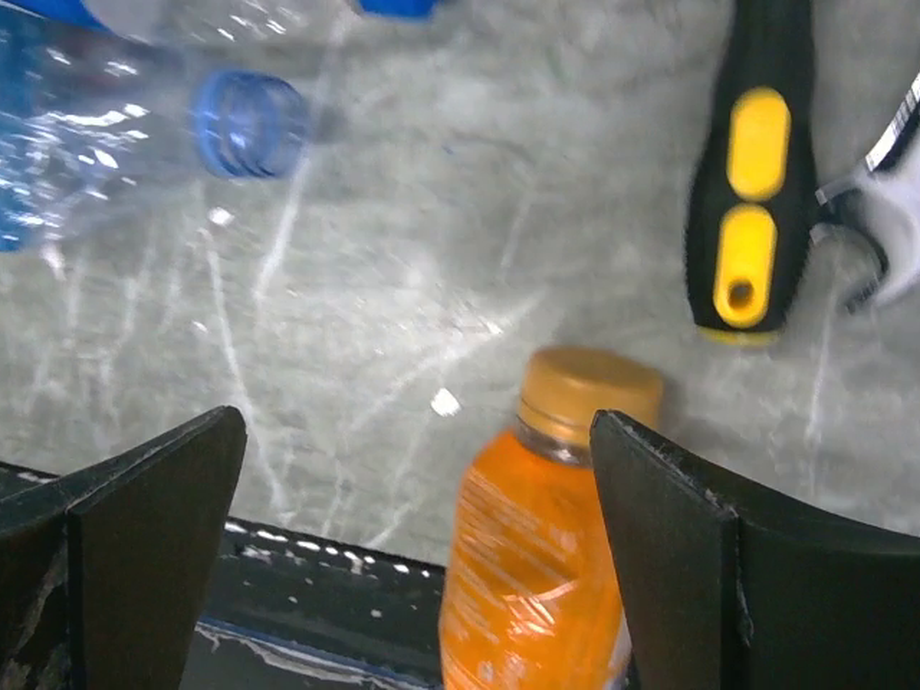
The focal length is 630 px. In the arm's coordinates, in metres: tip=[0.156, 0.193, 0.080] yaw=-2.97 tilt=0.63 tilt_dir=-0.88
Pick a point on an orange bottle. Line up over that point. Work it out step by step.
Orange bottle: pixel (534, 633)
Spot straight below the gripper: (494, 336)
Offset right in the picture ~ 0.028 m
Offset up in the picture ~ -0.067 m
Picture right, in the arm's axes = (cos(yaw), sin(yaw)) = (cos(-2.97), sin(-2.97)) = (-0.985, -0.171)
Picture up, in the arm's axes = (-sin(yaw), cos(yaw)) = (0.171, -0.985)
Move = offset right * picture right + offset up * picture up = 0.028 * (-0.985, -0.171) + (-0.067) * (0.171, -0.985) = (-0.039, 0.061) m
Target = tip + move = (0.156, 0.193) + (-0.039, 0.061) = (0.117, 0.254) m
Distance to move = sqrt((-0.039)**2 + 0.061**2) = 0.072 m
Already lined up (within 0.02 m)? 0.072 >= 0.02, so no
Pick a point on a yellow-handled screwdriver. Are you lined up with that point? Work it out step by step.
Yellow-handled screwdriver: pixel (753, 207)
Spot straight below the gripper: (494, 336)
Offset right in the picture ~ 0.069 m
Offset up in the picture ~ 0.049 m
Picture right, in the arm's axes = (cos(yaw), sin(yaw)) = (cos(-2.97), sin(-2.97)) = (-0.985, -0.171)
Picture up, in the arm's axes = (-sin(yaw), cos(yaw)) = (0.171, -0.985)
Move = offset right * picture right + offset up * picture up = 0.069 * (-0.985, -0.171) + 0.049 * (0.171, -0.985) = (-0.060, -0.060) m
Target = tip + move = (0.156, 0.193) + (-0.060, -0.060) = (0.096, 0.133) m
Distance to move = sqrt((-0.060)**2 + (-0.060)**2) = 0.085 m
Lined up (within 0.02 m)? 0.085 >= 0.02, so no
